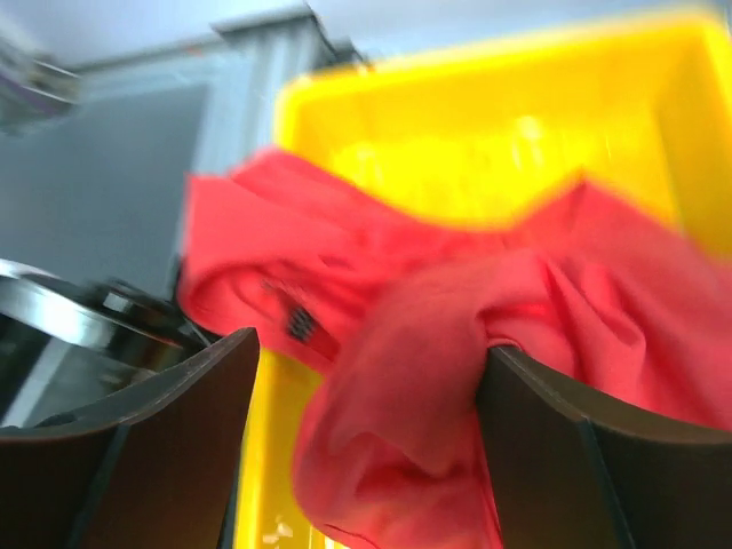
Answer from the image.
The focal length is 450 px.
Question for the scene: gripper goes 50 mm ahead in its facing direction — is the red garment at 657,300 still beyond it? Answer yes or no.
no
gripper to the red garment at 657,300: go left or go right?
right
